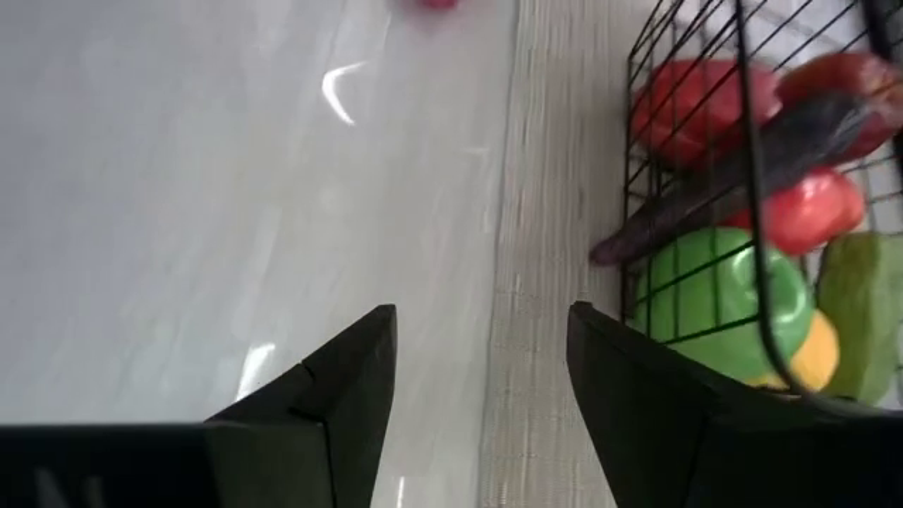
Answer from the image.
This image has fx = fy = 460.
Q: how do i move the hand so it points straight at the dark purple toy eggplant, left/right and up/down
[cm]
A: 18.1 to the right; 3.4 up
